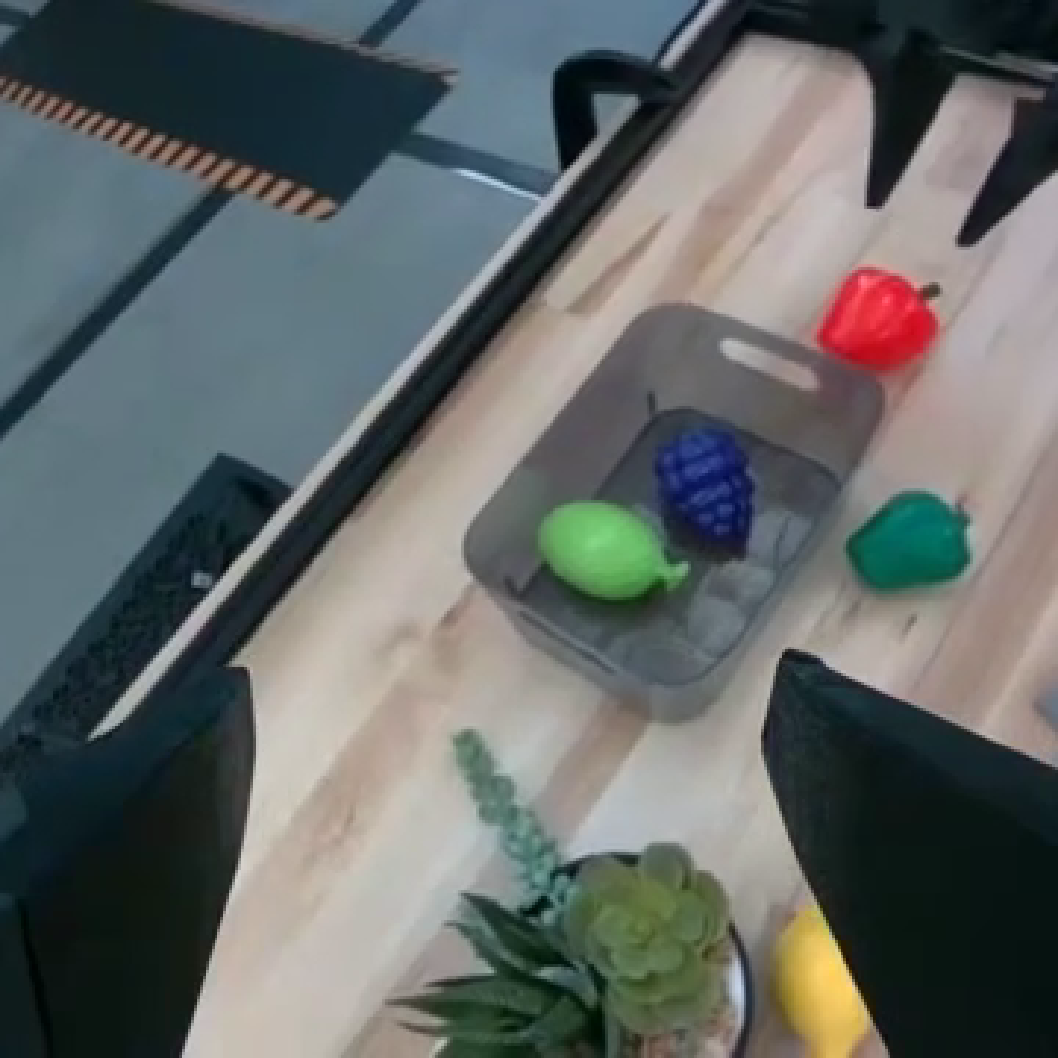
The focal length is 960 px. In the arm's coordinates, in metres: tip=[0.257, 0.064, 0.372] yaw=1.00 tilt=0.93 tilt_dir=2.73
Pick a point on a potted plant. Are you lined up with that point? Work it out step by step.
Potted plant: pixel (612, 980)
Going straight down, the gripper lands at: (609, 1011)
Gap right in the image ≈ 0.002 m
Gap up in the image ≈ 0.012 m
Image right, in the arm's axes = (cos(yaw), sin(yaw)) = (cos(1.00), sin(1.00)) = (0.540, 0.841)
Image up, in the arm's axes = (-sin(yaw), cos(yaw)) = (-0.841, 0.540)
Move = gap right * image right + gap up * image up = 0.002 * (0.540, 0.841) + 0.012 * (-0.841, 0.540) = (-0.009, 0.008) m
Target = tip + move = (0.257, 0.064) + (-0.009, 0.008) = (0.248, 0.072) m
Distance to move = sqrt((-0.009)^2 + 0.008^2) = 0.012 m
Lined up (within 0.02 m)? 0.012 < 0.02, so yes
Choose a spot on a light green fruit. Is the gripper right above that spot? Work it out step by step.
Light green fruit: pixel (598, 545)
Going straight down, the gripper lands at: (609, 1011)
Gap right in the image ≈ 0.017 m
Gap up in the image ≈ 0.222 m
Image right, in the arm's axes = (cos(yaw), sin(yaw)) = (cos(1.00), sin(1.00)) = (0.540, 0.841)
Image up, in the arm's axes = (-sin(yaw), cos(yaw)) = (-0.841, 0.540)
Move = gap right * image right + gap up * image up = 0.017 * (0.540, 0.841) + 0.222 * (-0.841, 0.540) = (-0.178, 0.134) m
Target = tip + move = (0.257, 0.064) + (-0.178, 0.134) = (0.079, 0.198) m
Distance to move = sqrt((-0.178)^2 + 0.134^2) = 0.223 m
Lined up (within 0.02 m)? 0.223 >= 0.02, so no
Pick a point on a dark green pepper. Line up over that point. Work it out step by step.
Dark green pepper: pixel (912, 553)
Going straight down, the gripper lands at: (609, 1011)
Gap right in the image ≈ 0.166 m
Gap up in the image ≈ 0.200 m
Image right, in the arm's axes = (cos(yaw), sin(yaw)) = (cos(1.00), sin(1.00)) = (0.540, 0.841)
Image up, in the arm's axes = (-sin(yaw), cos(yaw)) = (-0.841, 0.540)
Move = gap right * image right + gap up * image up = 0.166 * (0.540, 0.841) + 0.200 * (-0.841, 0.540) = (-0.079, 0.248) m
Target = tip + move = (0.257, 0.064) + (-0.079, 0.248) = (0.178, 0.312) m
Distance to move = sqrt((-0.079)^2 + 0.248^2) = 0.260 m
Lined up before the move (within 0.02 m)? 0.260 >= 0.02, so no
